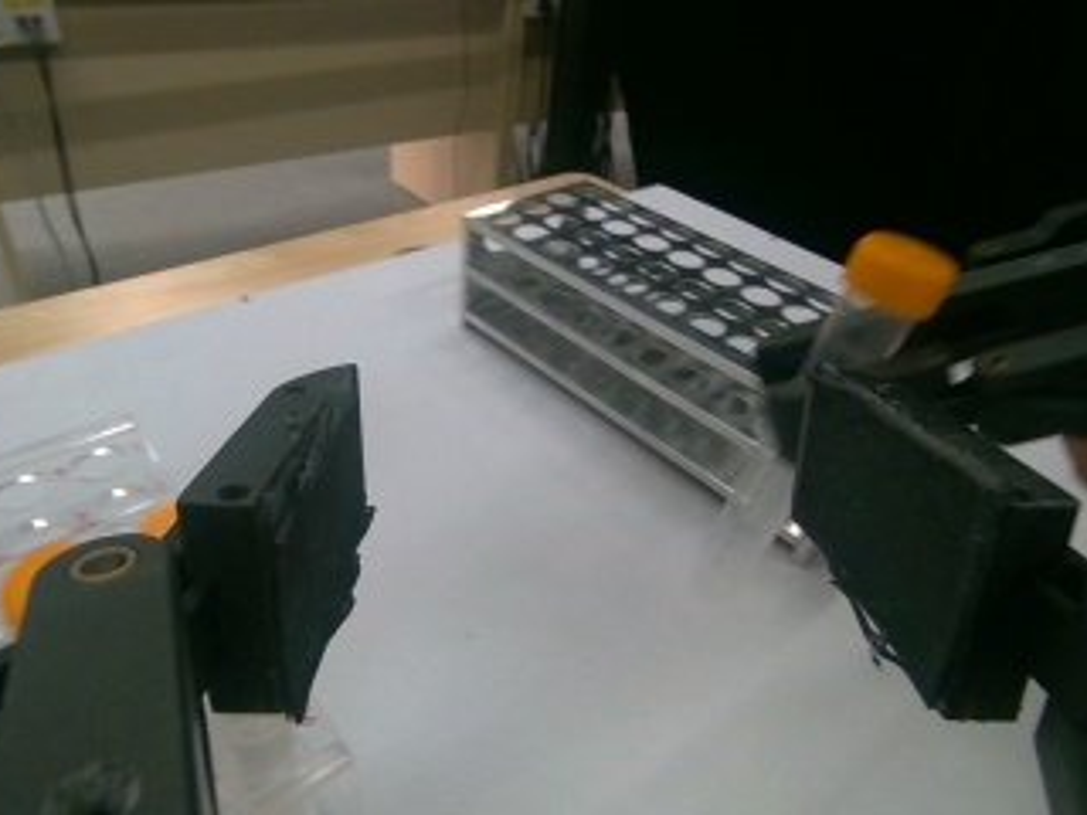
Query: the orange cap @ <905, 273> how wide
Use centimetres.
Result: 2.1 cm
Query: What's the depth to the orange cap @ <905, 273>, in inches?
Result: 6.0 in
